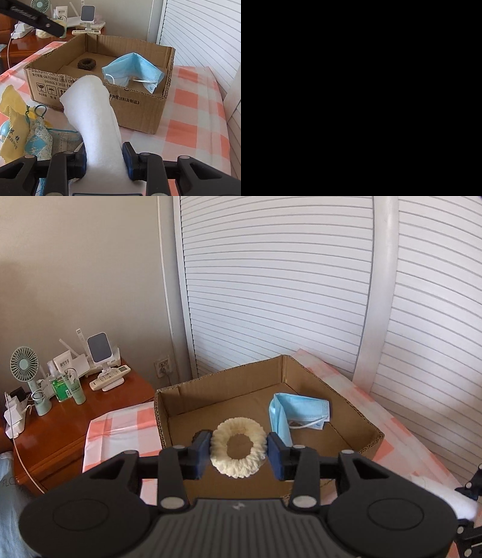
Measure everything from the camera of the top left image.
Determine the distance from the checked tablecloth near (193, 116) to the blue face mask near (134, 71). (in millimeters) Leave out the unit. 156
Tell me the distance from the viewpoint to the blue face mask near (134, 71). (in millimeters) Leave out the unit. 380
So how far is the dark scrunchie near (86, 63) from the rolled white cloth near (94, 112), in millimeters? Leave out the unit. 322
